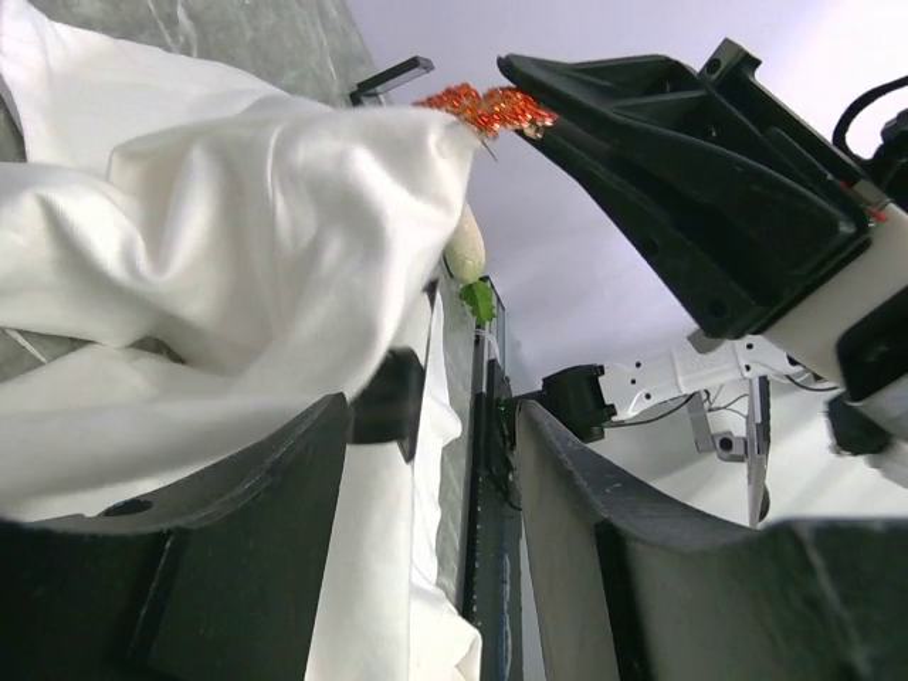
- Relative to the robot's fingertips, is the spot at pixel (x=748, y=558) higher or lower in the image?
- In the image, the spot at pixel (x=748, y=558) appears lower than the robot's fingertips.
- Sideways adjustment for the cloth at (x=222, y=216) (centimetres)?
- Probably 7 centimetres left.
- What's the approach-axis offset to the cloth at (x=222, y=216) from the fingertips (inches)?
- That'd be 3 inches.
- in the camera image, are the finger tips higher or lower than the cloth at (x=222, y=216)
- The finger tips are lower in the camera image.
